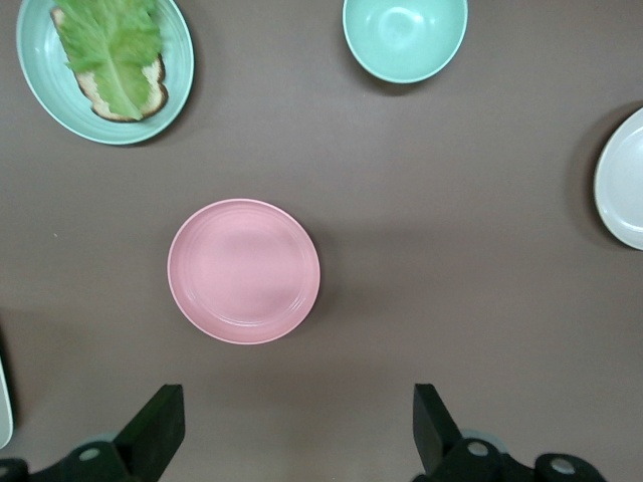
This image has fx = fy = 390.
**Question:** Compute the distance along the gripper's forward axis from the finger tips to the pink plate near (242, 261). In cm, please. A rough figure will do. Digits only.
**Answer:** 36

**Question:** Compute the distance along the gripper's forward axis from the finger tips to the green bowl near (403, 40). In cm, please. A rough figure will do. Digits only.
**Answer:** 32

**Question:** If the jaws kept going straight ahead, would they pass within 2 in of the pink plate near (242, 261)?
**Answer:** No

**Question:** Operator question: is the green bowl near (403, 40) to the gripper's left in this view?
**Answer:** No

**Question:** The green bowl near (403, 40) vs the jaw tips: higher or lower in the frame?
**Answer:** Higher

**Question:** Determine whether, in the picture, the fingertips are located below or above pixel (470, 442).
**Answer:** Above

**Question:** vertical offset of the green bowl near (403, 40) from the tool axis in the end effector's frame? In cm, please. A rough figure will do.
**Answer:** 28 up

